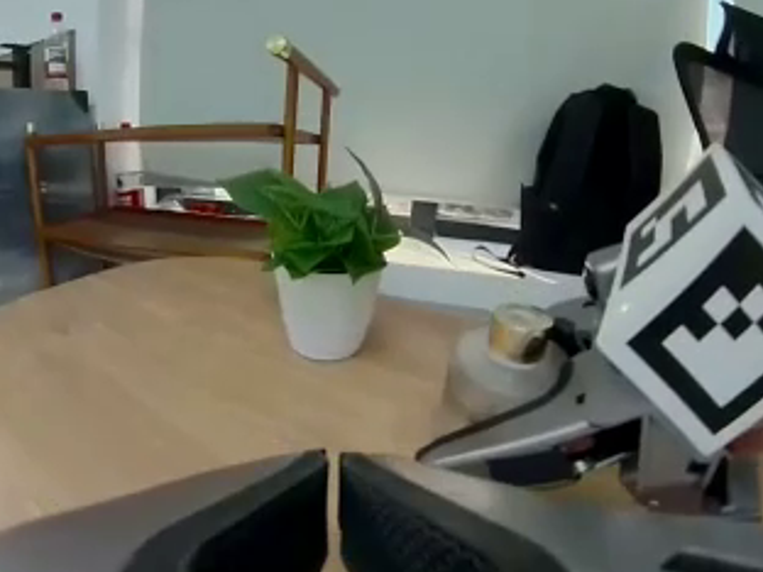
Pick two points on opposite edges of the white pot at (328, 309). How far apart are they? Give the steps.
Real size ≈ 8.3 cm
Edge pixels: (281, 314), (369, 317)
Apparent size = √((369 − 281)² + (317 − 314)²) = 88 px
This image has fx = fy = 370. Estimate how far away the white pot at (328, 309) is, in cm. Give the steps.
Depth = focal length × real size / apparent size = 370 × 8.3 / 88 = 34.9 cm
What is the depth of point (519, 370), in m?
0.175
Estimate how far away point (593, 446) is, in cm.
13.6
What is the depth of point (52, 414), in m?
0.260
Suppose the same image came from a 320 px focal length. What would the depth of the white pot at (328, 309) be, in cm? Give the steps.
Depth = focal length × real size / apparent size = 320 × 8.3 / 88 = 30.2 cm
